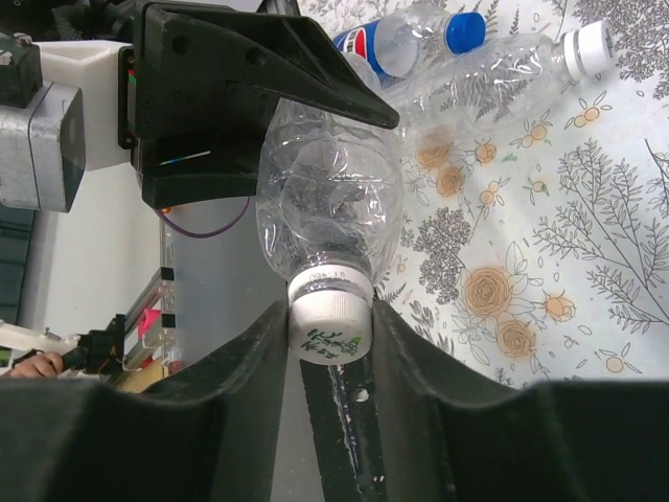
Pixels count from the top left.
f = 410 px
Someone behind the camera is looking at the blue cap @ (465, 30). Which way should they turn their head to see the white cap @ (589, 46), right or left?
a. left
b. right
b. right
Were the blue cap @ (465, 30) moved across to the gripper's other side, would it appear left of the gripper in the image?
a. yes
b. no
a. yes
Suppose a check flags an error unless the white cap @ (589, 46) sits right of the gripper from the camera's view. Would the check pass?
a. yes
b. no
a. yes
